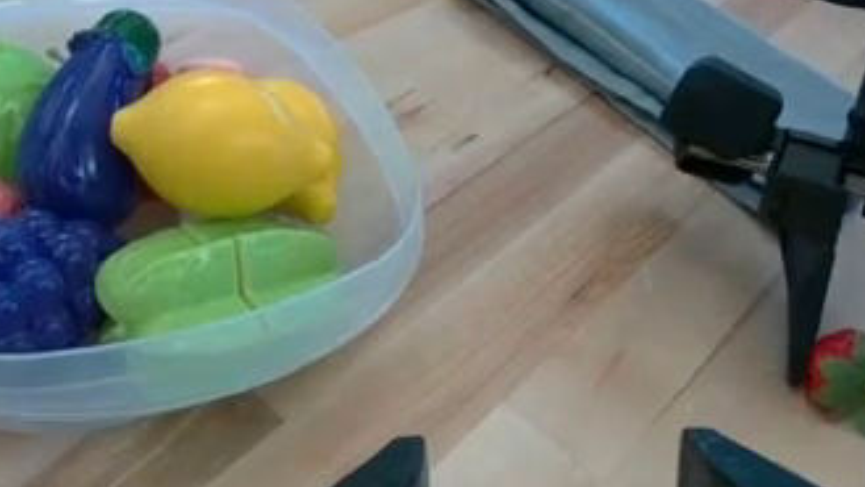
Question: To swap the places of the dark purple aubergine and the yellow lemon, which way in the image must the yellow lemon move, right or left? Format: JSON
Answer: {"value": "left"}

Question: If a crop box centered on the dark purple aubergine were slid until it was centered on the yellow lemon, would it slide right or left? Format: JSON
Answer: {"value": "right"}

